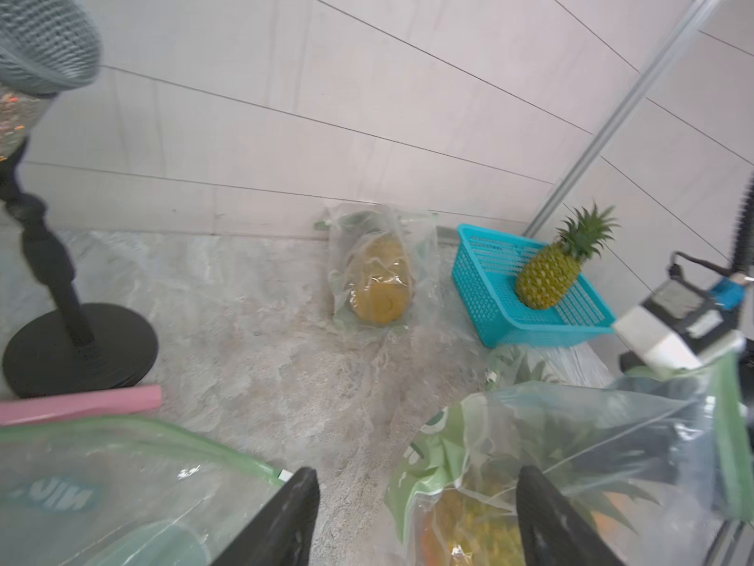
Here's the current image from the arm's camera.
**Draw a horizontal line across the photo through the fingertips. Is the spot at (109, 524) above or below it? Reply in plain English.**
In the photo, the spot at (109, 524) is below the fingertips.

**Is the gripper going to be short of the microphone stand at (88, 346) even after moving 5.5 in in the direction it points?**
yes

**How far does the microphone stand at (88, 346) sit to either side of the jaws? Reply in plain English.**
To line the gripper up with the microphone stand at (88, 346), it needs to move 33.3 cm left.

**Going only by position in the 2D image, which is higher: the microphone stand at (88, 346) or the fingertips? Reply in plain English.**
The microphone stand at (88, 346) is higher in the 2D image.

